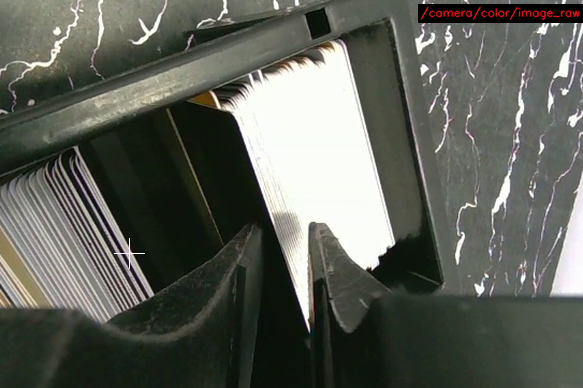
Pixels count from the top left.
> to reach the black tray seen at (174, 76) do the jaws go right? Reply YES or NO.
NO.
